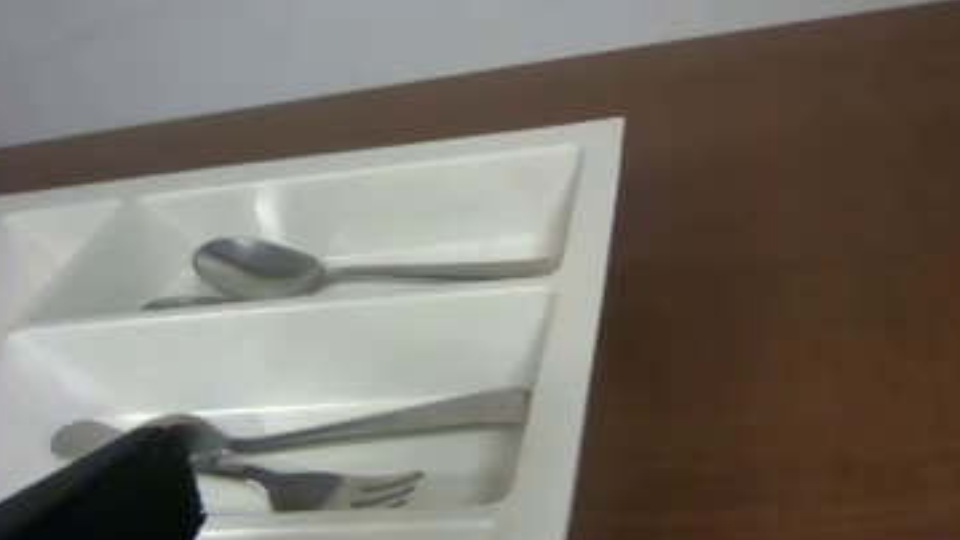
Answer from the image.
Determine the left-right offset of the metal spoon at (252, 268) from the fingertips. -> Close to 17.7 cm to the left.
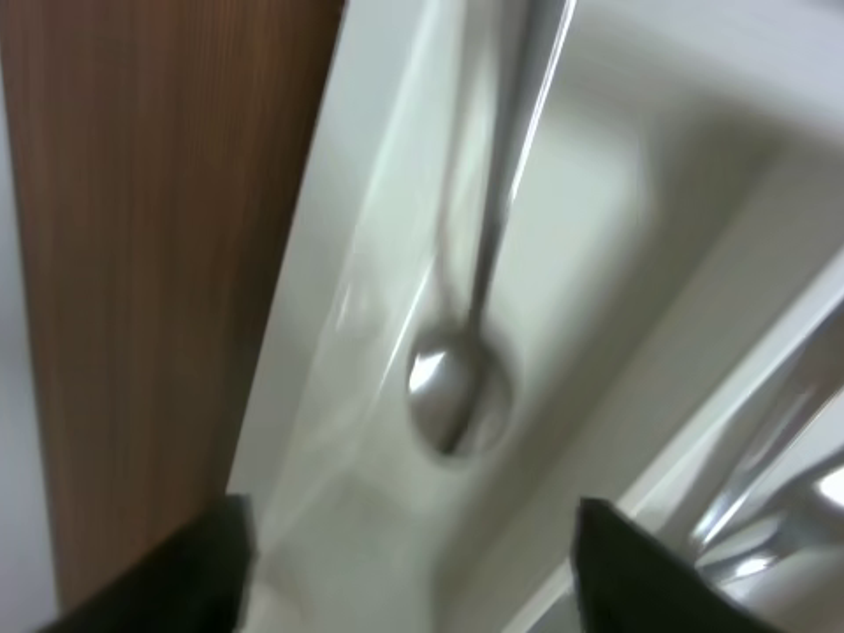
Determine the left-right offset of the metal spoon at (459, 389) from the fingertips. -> Close to 2.0 cm to the right.
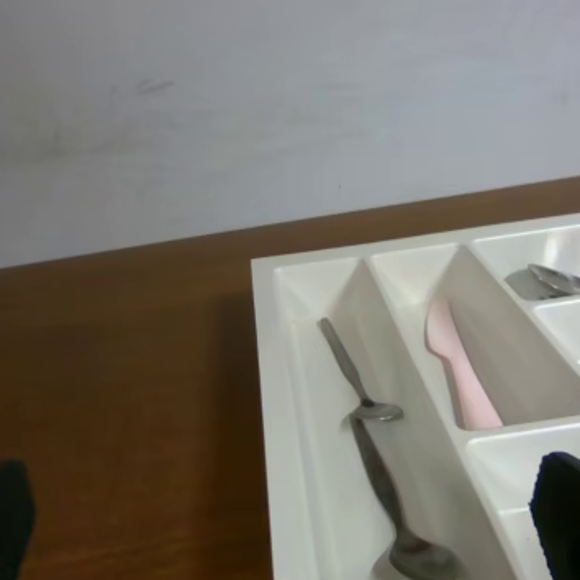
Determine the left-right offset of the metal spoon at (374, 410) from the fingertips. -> Close to 5.6 cm to the right.
